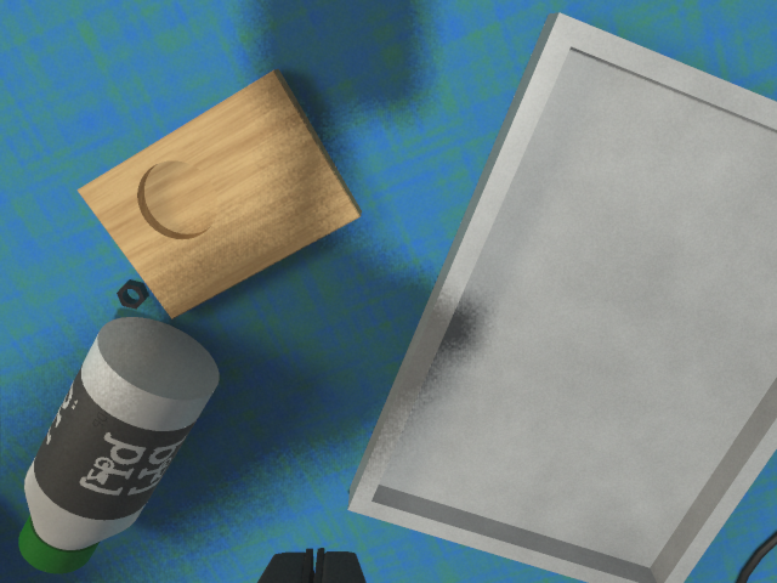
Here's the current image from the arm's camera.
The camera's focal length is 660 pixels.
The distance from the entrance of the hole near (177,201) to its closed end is 7 mm.
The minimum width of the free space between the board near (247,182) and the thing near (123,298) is 5 mm.
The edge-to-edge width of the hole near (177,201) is 29 mm.
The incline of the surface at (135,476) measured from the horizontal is 38°.
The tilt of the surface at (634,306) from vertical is 90°.
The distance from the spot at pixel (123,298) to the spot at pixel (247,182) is 70 mm.
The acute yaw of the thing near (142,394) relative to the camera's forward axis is 30°.
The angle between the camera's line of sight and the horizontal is 69°.
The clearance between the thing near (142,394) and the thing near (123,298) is 3 mm.
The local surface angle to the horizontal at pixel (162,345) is 90°.
